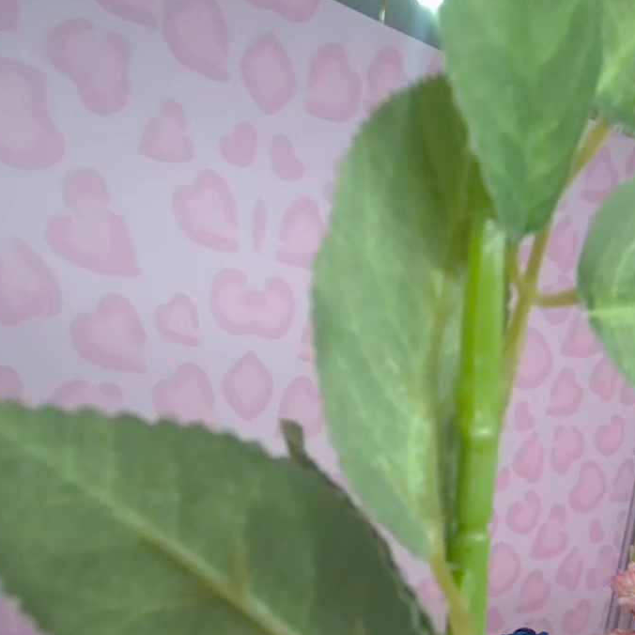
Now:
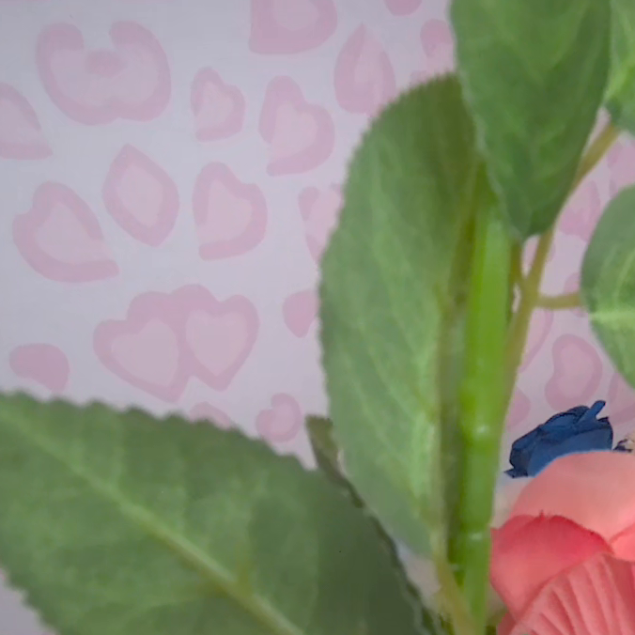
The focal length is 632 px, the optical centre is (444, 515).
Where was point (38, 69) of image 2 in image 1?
[211, 292]
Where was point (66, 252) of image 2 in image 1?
[185, 410]
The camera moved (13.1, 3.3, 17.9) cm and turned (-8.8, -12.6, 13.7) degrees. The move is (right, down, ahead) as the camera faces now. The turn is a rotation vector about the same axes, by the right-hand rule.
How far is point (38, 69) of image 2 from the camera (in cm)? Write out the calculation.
Match in image 1: (211, 292)
Lens distortion: small, but non-square pixels can throw off triangulation
Depth by eye ~ 42.1 cm
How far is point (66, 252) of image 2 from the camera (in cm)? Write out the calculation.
Match in image 1: (185, 410)
Lens distortion: small, but non-square pixels can throw off triangulation
Depth by eye ~ 45.1 cm
